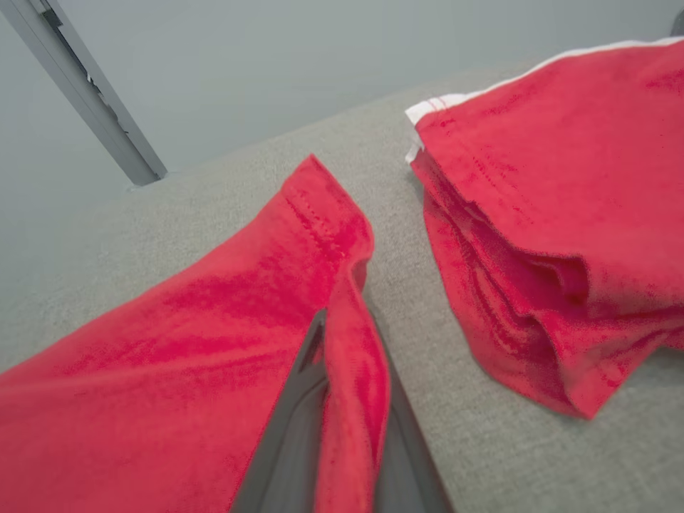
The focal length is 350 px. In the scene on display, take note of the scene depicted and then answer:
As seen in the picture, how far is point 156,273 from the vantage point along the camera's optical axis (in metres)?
0.187

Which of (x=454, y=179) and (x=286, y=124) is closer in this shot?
(x=454, y=179)

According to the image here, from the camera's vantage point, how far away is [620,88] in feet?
0.474

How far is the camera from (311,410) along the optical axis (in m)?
0.068

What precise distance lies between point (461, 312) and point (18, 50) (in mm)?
640

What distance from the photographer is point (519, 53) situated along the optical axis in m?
0.599

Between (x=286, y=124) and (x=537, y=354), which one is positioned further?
(x=286, y=124)

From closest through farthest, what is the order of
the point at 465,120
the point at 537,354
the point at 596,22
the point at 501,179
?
the point at 537,354, the point at 501,179, the point at 465,120, the point at 596,22

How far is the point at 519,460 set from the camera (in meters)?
0.094

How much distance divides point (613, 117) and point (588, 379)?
4.02 inches

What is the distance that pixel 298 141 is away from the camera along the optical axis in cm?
28.0

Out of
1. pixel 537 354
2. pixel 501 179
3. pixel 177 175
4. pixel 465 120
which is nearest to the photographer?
pixel 537 354

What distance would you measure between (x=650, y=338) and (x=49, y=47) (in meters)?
0.670

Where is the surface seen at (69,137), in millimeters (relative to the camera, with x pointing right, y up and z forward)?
(-411, 180, 527)

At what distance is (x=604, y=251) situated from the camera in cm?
8.3

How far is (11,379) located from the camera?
13.4cm

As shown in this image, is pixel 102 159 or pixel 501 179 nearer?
pixel 501 179

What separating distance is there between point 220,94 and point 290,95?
10.5 centimetres

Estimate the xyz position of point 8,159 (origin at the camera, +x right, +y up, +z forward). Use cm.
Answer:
(-50.9, 14.9, 52.1)

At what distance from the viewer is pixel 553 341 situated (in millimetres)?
88

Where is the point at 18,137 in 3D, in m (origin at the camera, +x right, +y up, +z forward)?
(-0.478, 0.177, 0.509)

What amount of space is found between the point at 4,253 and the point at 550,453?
1.256ft

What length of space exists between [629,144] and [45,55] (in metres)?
0.645
